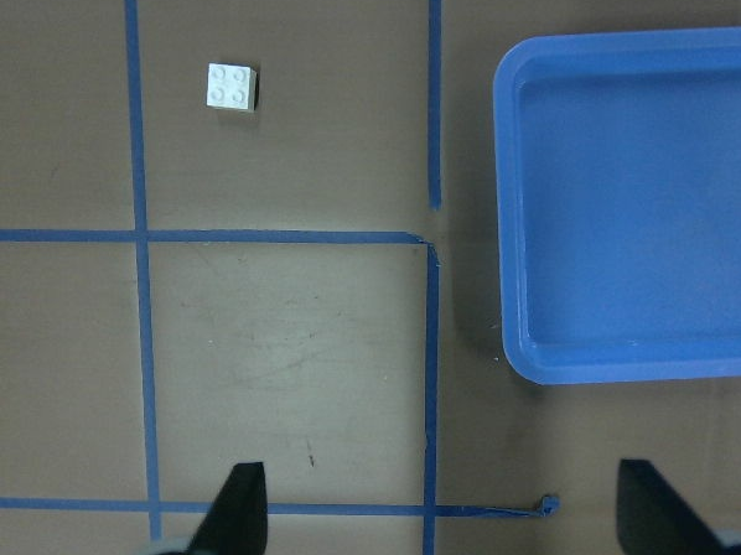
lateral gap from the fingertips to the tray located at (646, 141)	Right: 18.4 cm.
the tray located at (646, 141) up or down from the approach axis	Up.
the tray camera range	45.8 cm.
